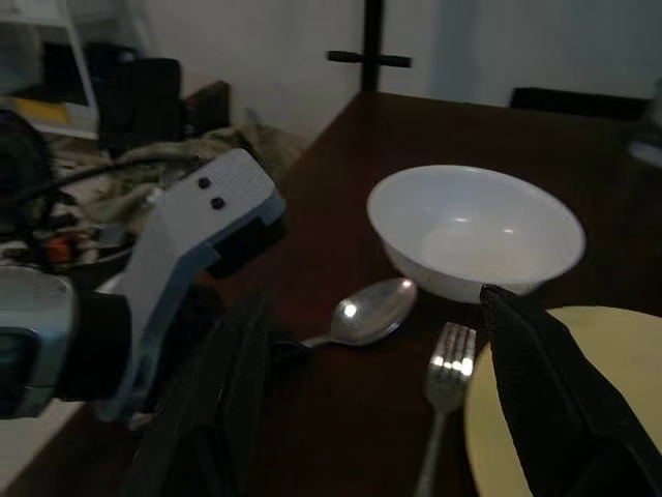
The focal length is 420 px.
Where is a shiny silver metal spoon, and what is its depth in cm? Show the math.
Pixel: (373, 313)
Endpoints: (309, 347), (416, 290)
Size in the image = sqrt((416 - 309)**2 + (347 - 290)**2) = 121 px
True size ~ 8.1 cm
Distance = focal length * true size / size in the image = 420 * 8.1 / 121 = 28.1 cm
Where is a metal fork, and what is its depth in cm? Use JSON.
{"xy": [451, 361], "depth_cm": 25.5}
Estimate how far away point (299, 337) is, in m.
0.278
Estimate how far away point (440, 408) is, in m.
0.234
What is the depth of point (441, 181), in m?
0.351
